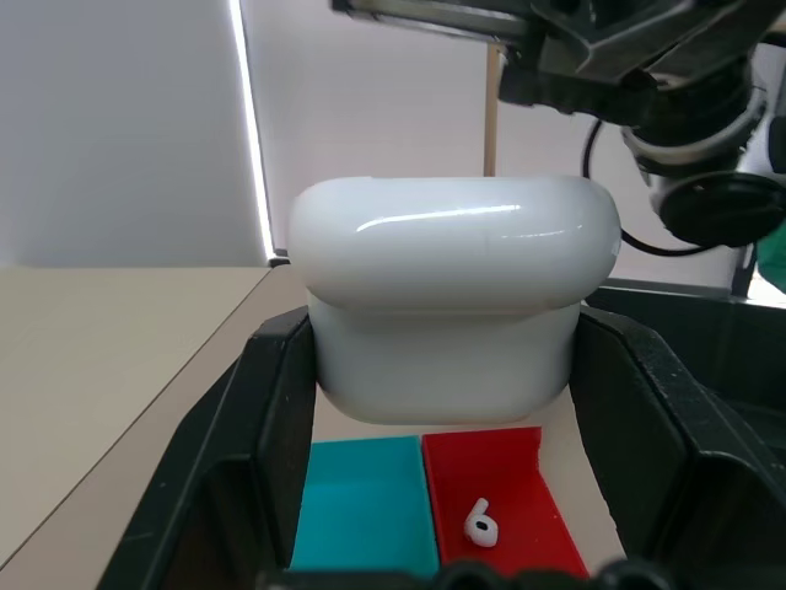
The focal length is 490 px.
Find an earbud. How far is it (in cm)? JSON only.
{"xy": [482, 529], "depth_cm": 24.5}
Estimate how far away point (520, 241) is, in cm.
7.3
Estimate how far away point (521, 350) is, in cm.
8.7
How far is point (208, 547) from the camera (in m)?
0.06
